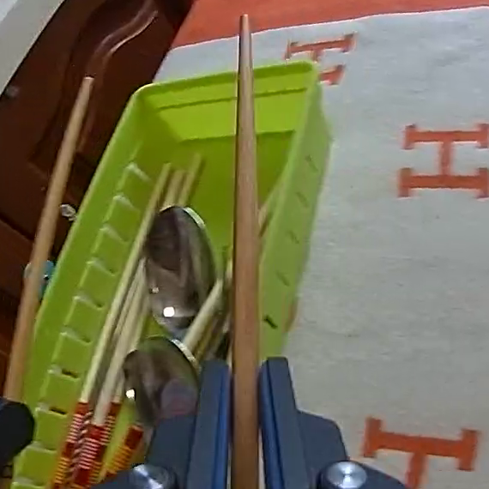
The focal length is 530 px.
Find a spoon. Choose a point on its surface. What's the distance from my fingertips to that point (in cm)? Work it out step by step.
Where the fingertips would meet: pixel (247, 381), depth ≈ 12.9 cm
Spoon: pixel (180, 260), depth ≈ 25.3 cm
Forward = object depth - fingertip depth = 25.3 - 12.9 = 12.4 cm
Right of the fingertips ≈ -3.1 cm
Down from the fingertips ≈ -2.5 cm
Straight-line distance = sqrt(forward^2 + right^2 + down^2) = sqrt(12.4^2 + (-3.1)^2 + (-2.5)^2) = 13.0 cm
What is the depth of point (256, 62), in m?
0.343
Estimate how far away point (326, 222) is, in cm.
25.7
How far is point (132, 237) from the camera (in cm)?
29.7
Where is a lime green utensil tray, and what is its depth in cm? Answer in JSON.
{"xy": [171, 120], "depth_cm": 31.8}
